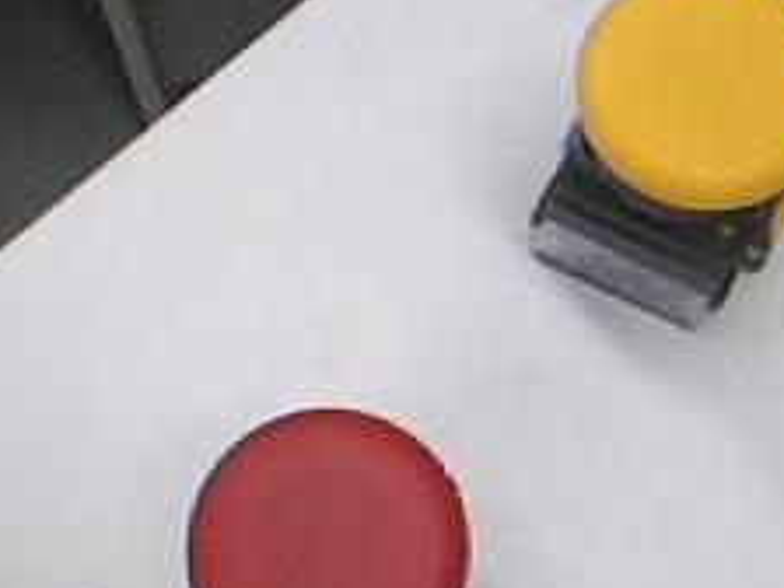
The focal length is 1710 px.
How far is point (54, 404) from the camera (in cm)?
31.1
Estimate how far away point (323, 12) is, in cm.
33.6
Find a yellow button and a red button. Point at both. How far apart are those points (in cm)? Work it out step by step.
Yellow button: pixel (705, 71), depth ≈ 24.9 cm
Red button: pixel (330, 519), depth ≈ 23.1 cm
Gap in the image plane ≈ 8.2 cm
Depth gap = 24.9 - 23.1 = 1.8 cm
Straight-line distance = sqrt(gap in the image plane^2 + depth gap^2) = sqrt(8.2^2 + 1.8^2) = 8.4 cm
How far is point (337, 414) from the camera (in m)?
0.237
